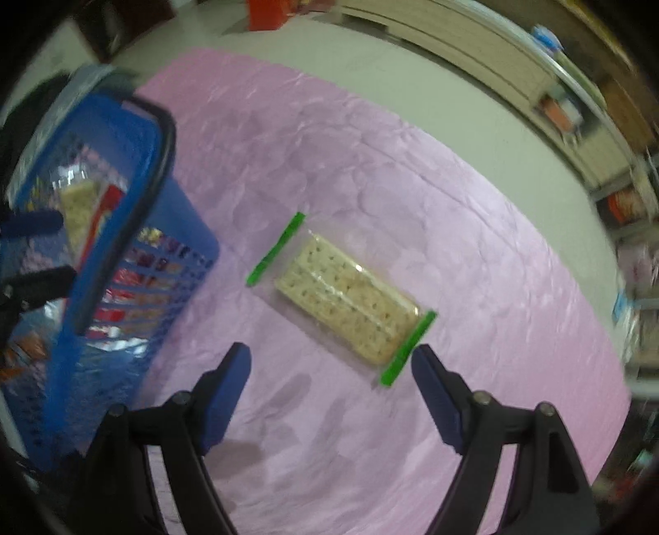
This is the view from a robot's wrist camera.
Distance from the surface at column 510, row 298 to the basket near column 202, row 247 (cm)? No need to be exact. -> 27 cm
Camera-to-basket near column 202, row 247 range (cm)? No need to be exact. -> 16 cm
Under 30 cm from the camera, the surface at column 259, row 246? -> Yes
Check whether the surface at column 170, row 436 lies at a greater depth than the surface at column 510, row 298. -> No
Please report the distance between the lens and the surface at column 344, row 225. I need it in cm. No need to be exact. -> 20 cm
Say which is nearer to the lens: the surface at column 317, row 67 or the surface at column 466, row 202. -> The surface at column 466, row 202
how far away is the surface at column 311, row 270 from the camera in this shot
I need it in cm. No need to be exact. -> 18 cm
